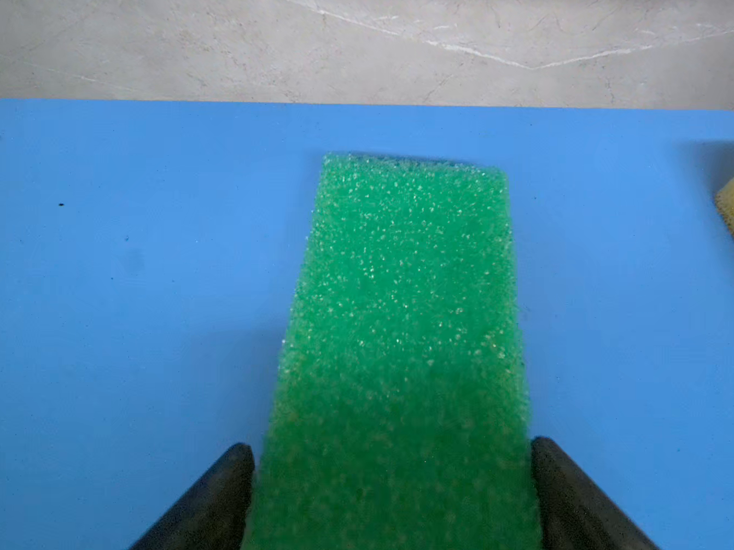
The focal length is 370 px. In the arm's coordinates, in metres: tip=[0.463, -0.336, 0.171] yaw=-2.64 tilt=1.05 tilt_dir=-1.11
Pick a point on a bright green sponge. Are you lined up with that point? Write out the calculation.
Bright green sponge: at (401, 354)
Where the gripper would land if lowered vertically: (390, 466)
Gap right in the picture ≈ 0.001 m
Gap up in the picture ≈ 0.023 m
Picture right, in the arm's axes = (cos(yaw), sin(yaw)) = (cos(-2.64), sin(-2.64)) = (-0.877, -0.481)
Picture up, in the arm's axes = (-sin(yaw), cos(yaw)) = (0.481, -0.877)
Move = gap right * picture right + gap up * picture up = 0.001 * (-0.877, -0.481) + 0.023 * (0.481, -0.877) = (0.010, -0.021) m
Target = tip + move = (0.463, -0.336) + (0.010, -0.021) = (0.473, -0.357) m
Distance to move = sqrt(0.010^2 + (-0.021)^2) = 0.023 m
Lined up (within 0.02 m)? 0.023 >= 0.02, so no
